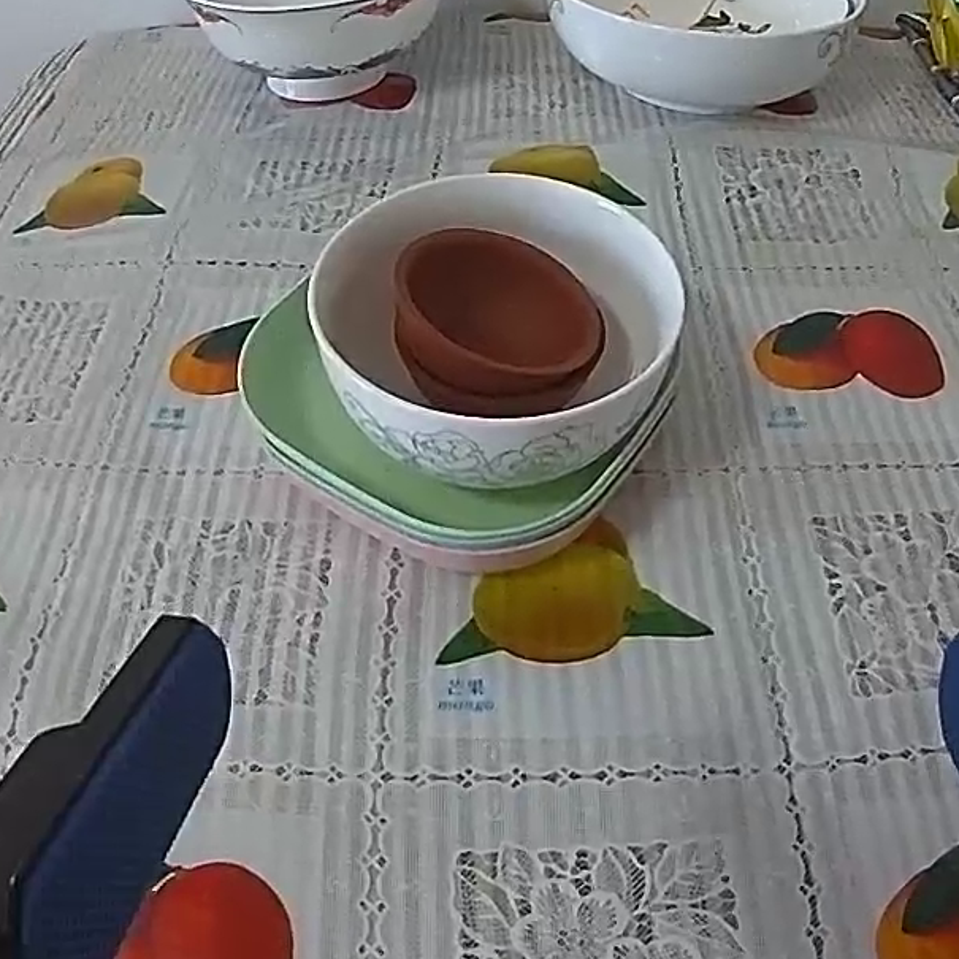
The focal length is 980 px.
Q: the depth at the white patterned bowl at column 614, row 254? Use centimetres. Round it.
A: 35 centimetres
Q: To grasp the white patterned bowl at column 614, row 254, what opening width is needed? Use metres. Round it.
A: 0.12 metres
